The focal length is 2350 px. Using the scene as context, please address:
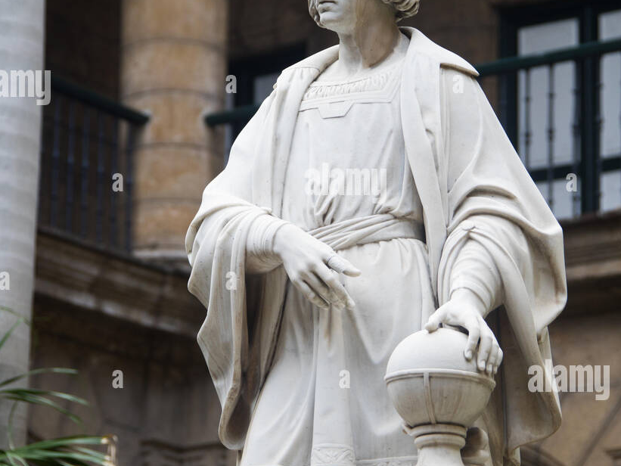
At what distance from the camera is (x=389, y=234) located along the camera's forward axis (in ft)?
18.4

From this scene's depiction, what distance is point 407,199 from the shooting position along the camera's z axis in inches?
223

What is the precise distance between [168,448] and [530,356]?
9286 millimetres

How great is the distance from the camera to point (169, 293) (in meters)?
14.3

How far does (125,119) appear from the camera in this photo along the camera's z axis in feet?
48.7

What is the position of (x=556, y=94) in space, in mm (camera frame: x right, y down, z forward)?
(1626, -918, 15495)

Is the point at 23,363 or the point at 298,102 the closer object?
the point at 298,102

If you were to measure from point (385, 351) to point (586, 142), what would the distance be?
972 centimetres

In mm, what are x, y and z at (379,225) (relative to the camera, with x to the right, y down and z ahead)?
(165, -19, 5611)

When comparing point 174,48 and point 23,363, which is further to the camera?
point 174,48

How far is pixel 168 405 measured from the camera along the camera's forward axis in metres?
14.8

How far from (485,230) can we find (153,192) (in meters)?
9.33

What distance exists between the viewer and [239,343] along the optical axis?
5.56 metres

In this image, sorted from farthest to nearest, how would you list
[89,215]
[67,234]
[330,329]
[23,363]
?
[89,215] > [67,234] > [23,363] > [330,329]

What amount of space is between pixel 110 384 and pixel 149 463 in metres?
0.57

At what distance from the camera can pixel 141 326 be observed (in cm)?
1433

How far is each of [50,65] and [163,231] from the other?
2.93 m

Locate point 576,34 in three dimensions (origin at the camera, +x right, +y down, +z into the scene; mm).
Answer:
(1854, -1382, 16310)

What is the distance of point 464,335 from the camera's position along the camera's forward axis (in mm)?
5216

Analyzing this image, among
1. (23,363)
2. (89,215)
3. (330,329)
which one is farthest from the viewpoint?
(89,215)

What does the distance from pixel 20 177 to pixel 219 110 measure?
134 inches

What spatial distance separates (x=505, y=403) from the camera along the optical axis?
5.60 meters

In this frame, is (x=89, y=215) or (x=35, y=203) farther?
(x=89, y=215)
